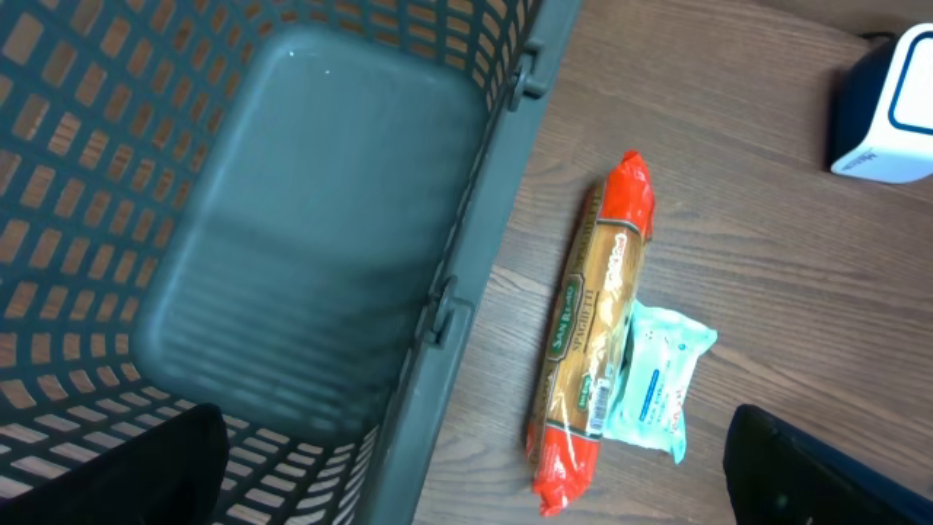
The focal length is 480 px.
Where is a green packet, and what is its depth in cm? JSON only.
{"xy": [668, 340], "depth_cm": 42.4}
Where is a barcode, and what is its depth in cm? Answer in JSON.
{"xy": [601, 403], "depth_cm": 38.8}
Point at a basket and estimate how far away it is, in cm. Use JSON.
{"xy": [267, 150], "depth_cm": 44.1}
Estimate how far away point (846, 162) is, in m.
0.470
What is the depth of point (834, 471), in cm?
6.7
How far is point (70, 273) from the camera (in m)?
0.312
